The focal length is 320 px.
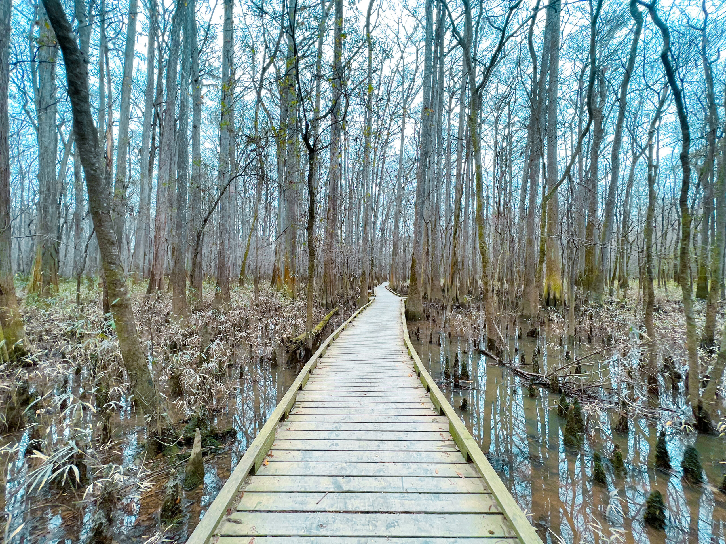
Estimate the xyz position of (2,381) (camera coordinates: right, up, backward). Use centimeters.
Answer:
(-447, -136, -402)

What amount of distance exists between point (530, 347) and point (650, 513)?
17.5 feet

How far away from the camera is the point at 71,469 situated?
2.65m

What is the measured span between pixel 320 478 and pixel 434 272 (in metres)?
12.0

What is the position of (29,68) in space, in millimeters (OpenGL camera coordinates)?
(-11316, 6907, -11016)

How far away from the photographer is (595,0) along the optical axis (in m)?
6.11

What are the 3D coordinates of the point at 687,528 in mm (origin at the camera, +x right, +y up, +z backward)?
(2344, -1853, -2342)

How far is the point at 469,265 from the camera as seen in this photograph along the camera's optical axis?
2003 cm

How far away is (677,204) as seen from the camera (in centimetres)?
1819

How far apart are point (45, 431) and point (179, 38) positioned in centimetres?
811

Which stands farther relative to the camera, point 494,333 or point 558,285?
point 558,285

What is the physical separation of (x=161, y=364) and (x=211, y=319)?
2.47m

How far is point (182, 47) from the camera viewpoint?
8.50m

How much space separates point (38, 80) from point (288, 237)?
35.6ft

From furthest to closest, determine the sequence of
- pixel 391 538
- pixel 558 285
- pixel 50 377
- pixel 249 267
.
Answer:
pixel 249 267
pixel 558 285
pixel 50 377
pixel 391 538

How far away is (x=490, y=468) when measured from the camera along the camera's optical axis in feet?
7.48

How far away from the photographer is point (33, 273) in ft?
31.8

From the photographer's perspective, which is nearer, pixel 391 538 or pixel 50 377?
pixel 391 538

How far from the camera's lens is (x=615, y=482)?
9.46ft

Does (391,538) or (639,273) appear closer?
(391,538)

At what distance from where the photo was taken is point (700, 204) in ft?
19.4

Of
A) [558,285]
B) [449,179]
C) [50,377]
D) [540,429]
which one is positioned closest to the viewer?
[540,429]

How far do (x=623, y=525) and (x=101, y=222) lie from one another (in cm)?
484
